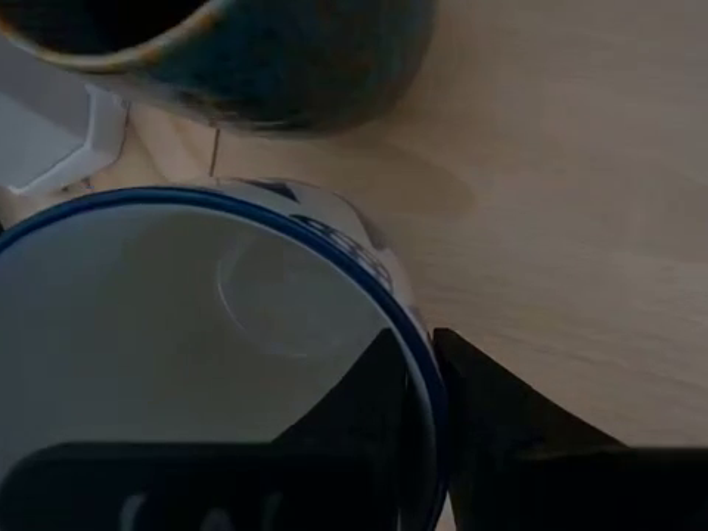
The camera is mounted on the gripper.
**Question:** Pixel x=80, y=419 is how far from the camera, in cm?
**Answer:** 11.3 cm

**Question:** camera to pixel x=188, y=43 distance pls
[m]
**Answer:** 0.091 m

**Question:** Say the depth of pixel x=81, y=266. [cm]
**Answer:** 10.5 cm

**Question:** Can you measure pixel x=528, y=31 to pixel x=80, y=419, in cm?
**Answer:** 18.0 cm

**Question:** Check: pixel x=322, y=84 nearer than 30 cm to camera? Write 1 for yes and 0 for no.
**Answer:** 1

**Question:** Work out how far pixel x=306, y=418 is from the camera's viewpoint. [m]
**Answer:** 0.066 m

